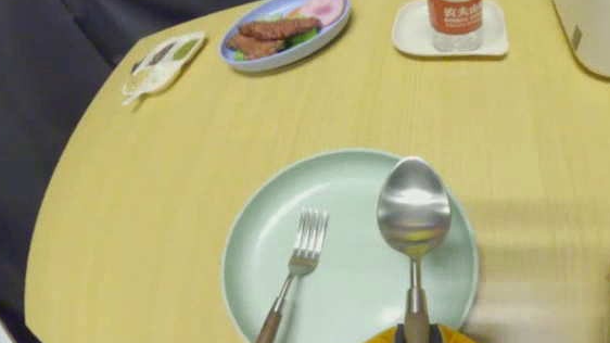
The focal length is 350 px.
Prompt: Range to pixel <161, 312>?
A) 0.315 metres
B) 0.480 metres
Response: A

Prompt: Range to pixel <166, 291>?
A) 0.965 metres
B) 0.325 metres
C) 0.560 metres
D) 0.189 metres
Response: B

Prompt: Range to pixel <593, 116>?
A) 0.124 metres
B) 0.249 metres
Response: B

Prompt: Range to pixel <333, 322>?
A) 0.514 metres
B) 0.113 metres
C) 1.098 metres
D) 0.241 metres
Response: D

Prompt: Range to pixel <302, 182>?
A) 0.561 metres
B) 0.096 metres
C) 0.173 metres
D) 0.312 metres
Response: D

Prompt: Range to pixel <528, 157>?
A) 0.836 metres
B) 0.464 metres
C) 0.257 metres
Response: C

